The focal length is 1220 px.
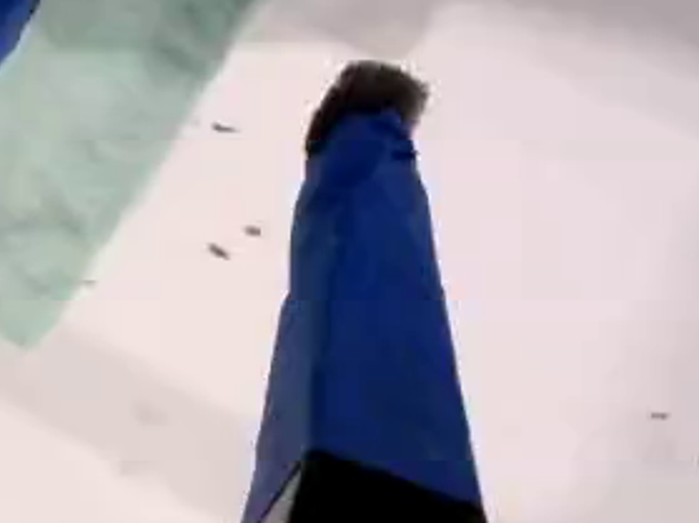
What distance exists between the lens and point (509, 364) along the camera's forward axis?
0.749 feet

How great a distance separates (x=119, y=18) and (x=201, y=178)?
3.6 centimetres

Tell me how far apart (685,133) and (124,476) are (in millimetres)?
156

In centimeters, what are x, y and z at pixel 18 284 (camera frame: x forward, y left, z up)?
(24.7, 6.7, -0.5)

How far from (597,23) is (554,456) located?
9.4 cm

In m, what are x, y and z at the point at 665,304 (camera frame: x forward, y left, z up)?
(0.211, -0.053, -0.007)

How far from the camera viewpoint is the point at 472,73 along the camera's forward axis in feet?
0.628

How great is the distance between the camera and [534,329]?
22.1cm

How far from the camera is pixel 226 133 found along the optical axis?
0.210 metres

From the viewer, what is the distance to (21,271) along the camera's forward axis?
0.244 meters

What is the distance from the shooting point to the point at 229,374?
249mm

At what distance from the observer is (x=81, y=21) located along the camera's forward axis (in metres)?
0.196

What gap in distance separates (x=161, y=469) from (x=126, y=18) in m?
0.120

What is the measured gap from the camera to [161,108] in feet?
0.678

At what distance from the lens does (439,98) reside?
0.196 m

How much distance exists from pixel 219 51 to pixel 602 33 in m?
0.060

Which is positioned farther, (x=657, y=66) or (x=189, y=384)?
(x=189, y=384)

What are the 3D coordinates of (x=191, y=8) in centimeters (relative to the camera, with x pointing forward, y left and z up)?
(19.0, 2.5, 4.0)

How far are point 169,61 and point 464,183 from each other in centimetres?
5.3
